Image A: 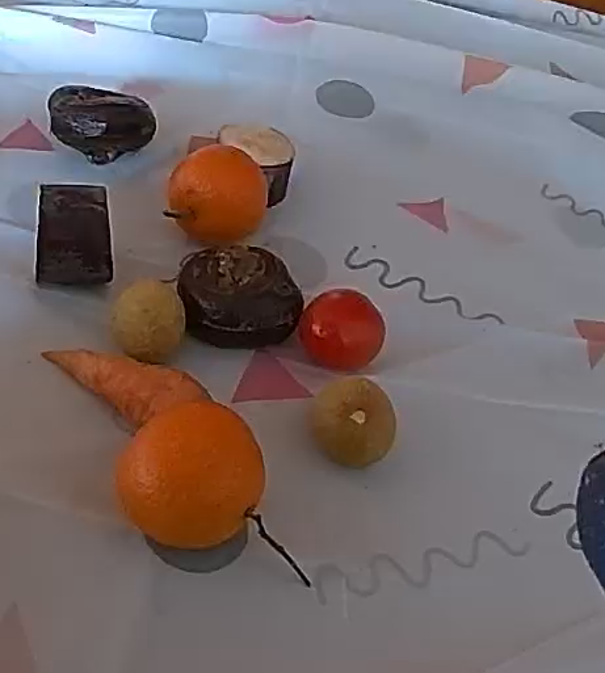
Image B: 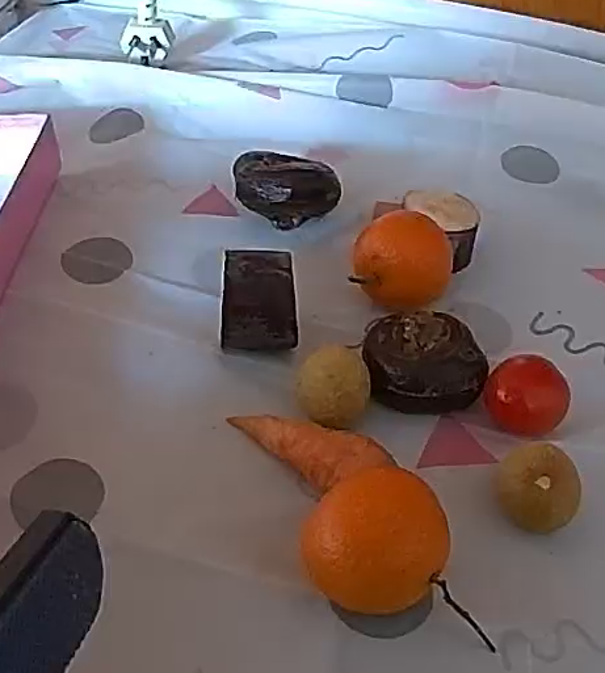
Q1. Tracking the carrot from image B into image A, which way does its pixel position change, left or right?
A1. Left.

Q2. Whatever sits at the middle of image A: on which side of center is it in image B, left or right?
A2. Right.

